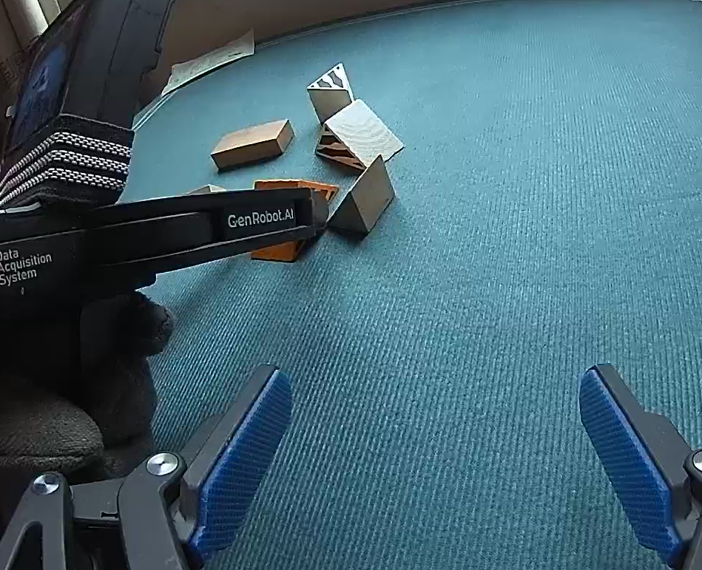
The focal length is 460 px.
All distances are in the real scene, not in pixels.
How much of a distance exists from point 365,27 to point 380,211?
363 mm

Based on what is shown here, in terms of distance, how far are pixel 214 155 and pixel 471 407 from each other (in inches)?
10.51

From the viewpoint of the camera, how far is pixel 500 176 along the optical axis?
0.714 feet

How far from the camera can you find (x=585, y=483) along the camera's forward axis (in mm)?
114

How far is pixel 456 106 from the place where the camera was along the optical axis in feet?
0.920

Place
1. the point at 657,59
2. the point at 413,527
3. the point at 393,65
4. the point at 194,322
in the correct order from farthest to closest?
the point at 393,65
the point at 657,59
the point at 194,322
the point at 413,527

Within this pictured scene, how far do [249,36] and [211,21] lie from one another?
9.6 centimetres

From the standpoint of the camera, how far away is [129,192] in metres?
0.374

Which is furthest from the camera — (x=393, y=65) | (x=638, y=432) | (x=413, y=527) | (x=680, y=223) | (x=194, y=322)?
(x=393, y=65)

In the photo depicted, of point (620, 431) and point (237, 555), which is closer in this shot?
point (620, 431)

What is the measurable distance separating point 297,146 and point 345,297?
15.7 cm

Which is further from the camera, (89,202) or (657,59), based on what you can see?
(657,59)

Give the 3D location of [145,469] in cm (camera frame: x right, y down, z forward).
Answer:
(-4.2, 3.7, 7.9)

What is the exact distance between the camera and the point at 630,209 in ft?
0.567

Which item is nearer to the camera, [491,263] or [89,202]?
[89,202]

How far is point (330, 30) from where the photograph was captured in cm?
50.8

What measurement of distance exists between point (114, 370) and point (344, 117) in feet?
0.633

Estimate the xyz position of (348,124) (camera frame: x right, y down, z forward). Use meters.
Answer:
(-0.004, -0.095, 0.259)

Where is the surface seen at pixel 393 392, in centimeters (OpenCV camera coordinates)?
(1.5, 3.9, 16.0)

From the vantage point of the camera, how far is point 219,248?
0.427 feet

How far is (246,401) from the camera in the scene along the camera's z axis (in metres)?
0.104

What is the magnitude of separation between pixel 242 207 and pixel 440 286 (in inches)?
3.52

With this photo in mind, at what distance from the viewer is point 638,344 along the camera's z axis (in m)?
0.134
